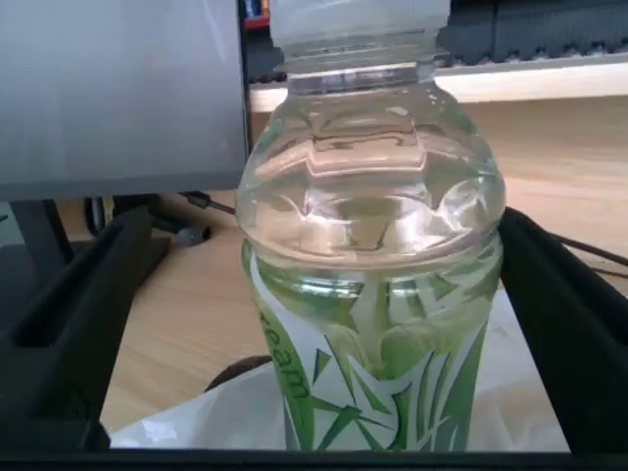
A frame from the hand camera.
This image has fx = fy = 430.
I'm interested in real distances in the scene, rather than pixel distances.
The Euclidean distance from the point at (271,204) to the point at (25,49) measures 0.38 m.
Measured from the camera, the point at (271,204) is 0.09 m away.
The distance of the point at (136,360) from the point at (520,414) is about 0.26 m.
The photo places the point at (533,24) at a depth of 1.58 m.
The distance from the camera to the point at (520,414) exceeds that to the point at (67,380) by 0.14 m.
From the viewpoint of this photo, the point at (530,174) is 0.40 m away.
The depth of the point at (136,360) is 0.32 m.
From the lens, the point at (25,49) is about 0.35 m away.
